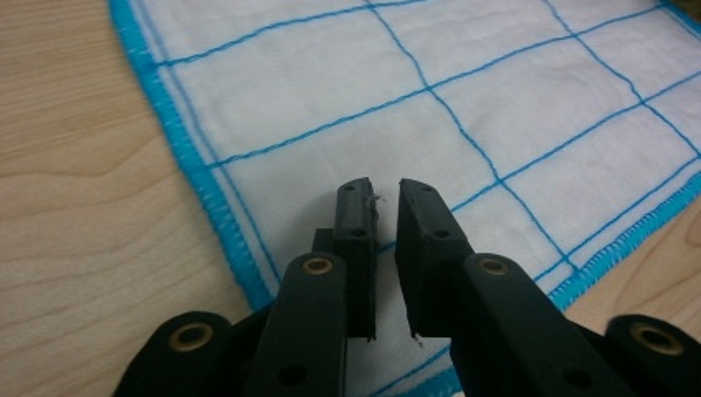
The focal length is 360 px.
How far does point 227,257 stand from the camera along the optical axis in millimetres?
103

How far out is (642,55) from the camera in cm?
18.7

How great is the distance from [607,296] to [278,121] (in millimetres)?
127

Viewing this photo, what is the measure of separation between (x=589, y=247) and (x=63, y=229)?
0.550 ft

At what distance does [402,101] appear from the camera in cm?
14.2

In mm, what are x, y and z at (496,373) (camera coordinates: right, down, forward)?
(22, 26, 54)

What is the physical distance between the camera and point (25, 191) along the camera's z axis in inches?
3.98

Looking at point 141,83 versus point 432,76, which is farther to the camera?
point 432,76

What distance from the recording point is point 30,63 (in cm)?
11.9

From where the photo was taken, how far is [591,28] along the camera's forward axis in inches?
7.43

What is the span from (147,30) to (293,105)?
0.063 m

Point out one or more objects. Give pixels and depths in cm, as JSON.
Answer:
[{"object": "flat cloth", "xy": [331, 81], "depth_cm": 14.0}]

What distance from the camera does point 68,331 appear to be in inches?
3.48

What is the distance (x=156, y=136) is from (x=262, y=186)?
0.038 meters

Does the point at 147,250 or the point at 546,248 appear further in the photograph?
the point at 546,248

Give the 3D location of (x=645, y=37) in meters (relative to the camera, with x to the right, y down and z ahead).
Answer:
(0.162, -0.089, 0.196)

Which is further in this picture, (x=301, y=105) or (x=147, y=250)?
(x=301, y=105)

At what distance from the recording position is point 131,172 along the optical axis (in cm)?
10.9
